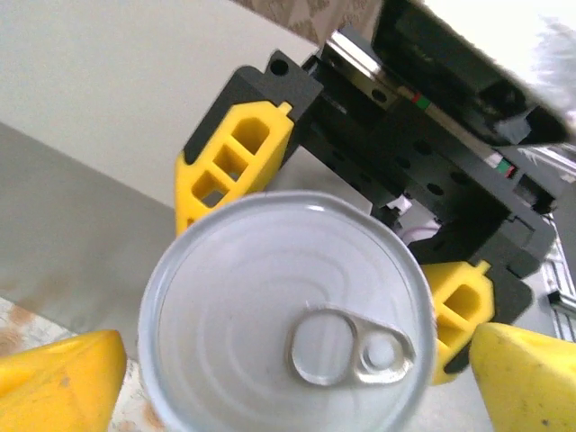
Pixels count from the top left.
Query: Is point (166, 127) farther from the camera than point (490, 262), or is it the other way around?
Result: My answer is point (166, 127).
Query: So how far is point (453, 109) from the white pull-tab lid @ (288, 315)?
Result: I'd say 3.1 inches.
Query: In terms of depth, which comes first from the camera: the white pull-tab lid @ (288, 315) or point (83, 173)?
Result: That would be the white pull-tab lid @ (288, 315).
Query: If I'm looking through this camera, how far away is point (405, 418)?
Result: Maybe 3.6 inches.
